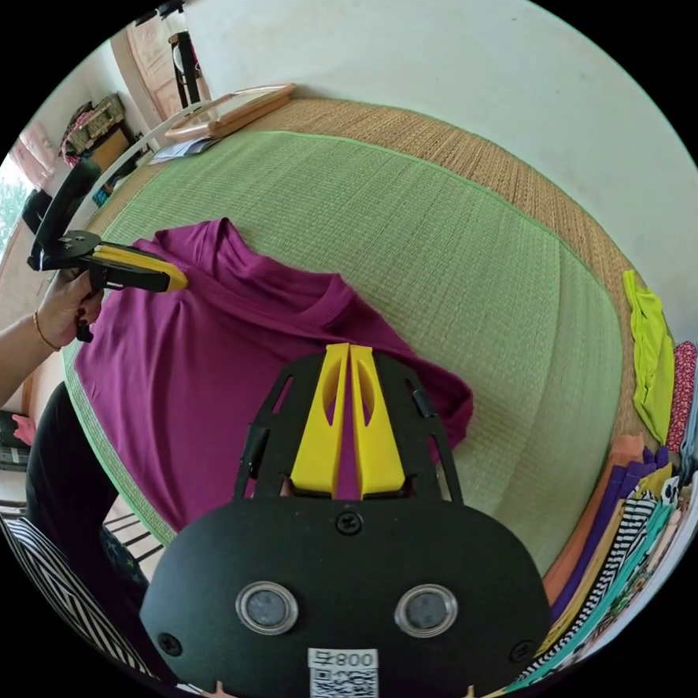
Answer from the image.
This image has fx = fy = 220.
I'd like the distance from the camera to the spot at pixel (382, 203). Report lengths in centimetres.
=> About 30.1 cm from the camera.
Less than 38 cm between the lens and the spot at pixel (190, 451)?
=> yes
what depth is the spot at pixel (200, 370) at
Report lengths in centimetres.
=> Estimated at 23.1 cm.
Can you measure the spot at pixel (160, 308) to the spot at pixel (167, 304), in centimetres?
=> It's about 1.4 cm.
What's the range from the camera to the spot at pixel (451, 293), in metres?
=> Estimated at 0.261 m.
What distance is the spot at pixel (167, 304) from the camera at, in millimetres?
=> About 252 mm from the camera.
